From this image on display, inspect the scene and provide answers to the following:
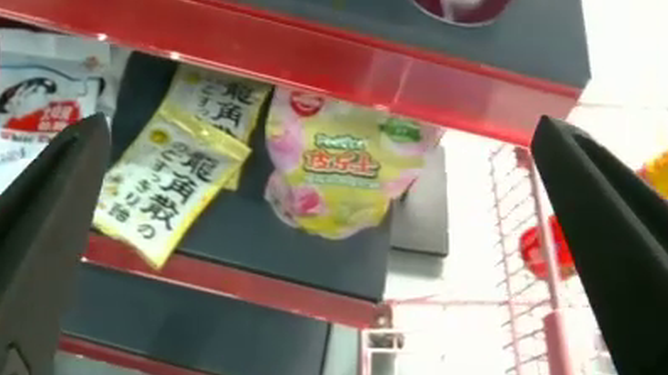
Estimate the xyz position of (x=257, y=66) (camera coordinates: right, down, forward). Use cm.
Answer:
(-4.3, -6.7, 30.3)

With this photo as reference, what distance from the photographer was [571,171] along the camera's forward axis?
0.373ft

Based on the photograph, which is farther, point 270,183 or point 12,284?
point 270,183

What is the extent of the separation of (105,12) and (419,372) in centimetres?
104.9

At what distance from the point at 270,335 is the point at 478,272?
1.801 ft

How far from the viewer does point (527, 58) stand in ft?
0.988

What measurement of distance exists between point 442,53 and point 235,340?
0.819 metres

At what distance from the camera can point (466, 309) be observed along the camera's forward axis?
4.127 feet

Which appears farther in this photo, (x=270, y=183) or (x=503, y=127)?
(x=270, y=183)

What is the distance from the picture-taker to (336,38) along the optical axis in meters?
0.292

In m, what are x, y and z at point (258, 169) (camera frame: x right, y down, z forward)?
(-0.099, -0.023, 0.708)

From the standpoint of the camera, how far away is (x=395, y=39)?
0.964 ft

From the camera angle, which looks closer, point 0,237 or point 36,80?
point 0,237

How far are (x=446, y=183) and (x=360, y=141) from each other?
873 mm

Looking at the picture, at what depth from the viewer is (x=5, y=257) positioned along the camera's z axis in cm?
7.9

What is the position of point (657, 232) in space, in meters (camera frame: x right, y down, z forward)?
(0.053, 0.007, 0.098)

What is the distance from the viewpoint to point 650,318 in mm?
91

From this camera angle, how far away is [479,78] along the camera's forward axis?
30.3cm

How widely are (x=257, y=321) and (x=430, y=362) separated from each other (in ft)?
1.297

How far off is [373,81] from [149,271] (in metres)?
0.455

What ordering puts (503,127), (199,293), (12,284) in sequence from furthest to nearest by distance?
(199,293) > (503,127) > (12,284)

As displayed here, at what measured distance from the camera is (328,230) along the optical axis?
675 mm

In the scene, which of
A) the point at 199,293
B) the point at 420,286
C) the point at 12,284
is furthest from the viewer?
the point at 420,286
